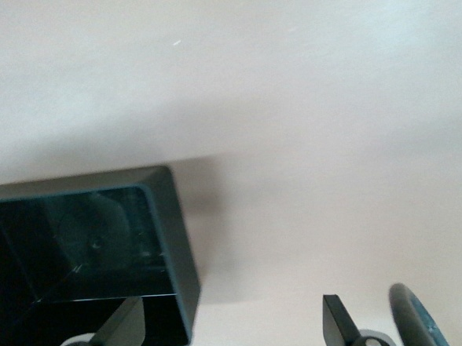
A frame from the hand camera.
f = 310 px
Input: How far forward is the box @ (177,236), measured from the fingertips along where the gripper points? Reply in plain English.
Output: The box @ (177,236): 9.2 inches.
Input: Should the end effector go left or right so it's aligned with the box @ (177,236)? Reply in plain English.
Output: Left.
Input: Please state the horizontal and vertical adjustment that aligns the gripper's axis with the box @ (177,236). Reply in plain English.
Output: Shift 3.4 inches to the left and 1.1 inches down.
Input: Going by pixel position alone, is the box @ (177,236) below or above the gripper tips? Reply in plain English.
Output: The box @ (177,236) appears above the gripper tips in the image.
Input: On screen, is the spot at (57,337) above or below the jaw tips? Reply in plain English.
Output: The spot at (57,337) appears below the jaw tips in the frame.
